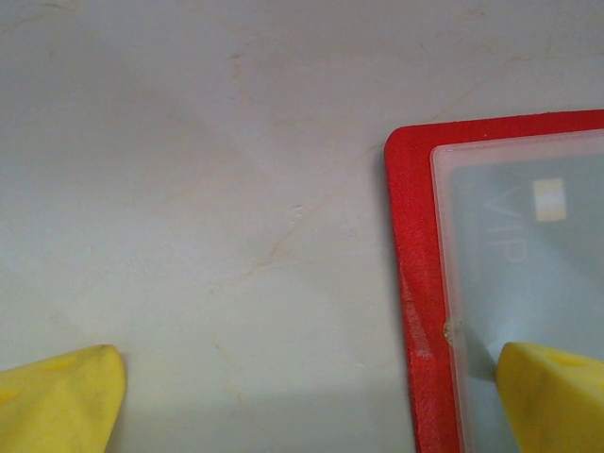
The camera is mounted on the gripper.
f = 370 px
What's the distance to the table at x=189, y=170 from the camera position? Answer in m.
0.10 m
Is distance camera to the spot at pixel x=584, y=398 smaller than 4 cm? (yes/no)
no
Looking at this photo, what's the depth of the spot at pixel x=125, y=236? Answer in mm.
98 mm
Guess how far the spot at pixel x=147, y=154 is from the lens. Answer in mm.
100 mm
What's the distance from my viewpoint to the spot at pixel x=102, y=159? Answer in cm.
10 cm
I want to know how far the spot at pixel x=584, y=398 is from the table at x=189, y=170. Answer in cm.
10 cm
